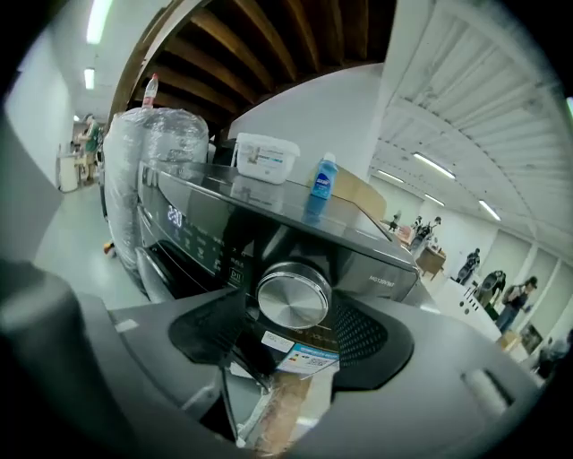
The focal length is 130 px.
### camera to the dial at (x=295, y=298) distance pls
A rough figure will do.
In this image, the depth of the dial at (x=295, y=298) is roughly 10 centimeters.

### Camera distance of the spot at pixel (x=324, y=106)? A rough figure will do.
From the lens, the spot at pixel (x=324, y=106) is about 117 centimeters away.

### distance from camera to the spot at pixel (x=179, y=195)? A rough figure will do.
The distance between the lens and the spot at pixel (x=179, y=195) is 14 centimeters.

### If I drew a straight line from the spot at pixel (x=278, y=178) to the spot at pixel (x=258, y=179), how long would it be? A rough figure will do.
The real-world distance between the spot at pixel (x=278, y=178) and the spot at pixel (x=258, y=179) is approximately 5 centimeters.

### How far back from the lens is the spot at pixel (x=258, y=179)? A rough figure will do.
From where the picture was taken, the spot at pixel (x=258, y=179) is about 33 centimeters away.

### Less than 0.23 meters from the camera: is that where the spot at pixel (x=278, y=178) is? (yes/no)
No

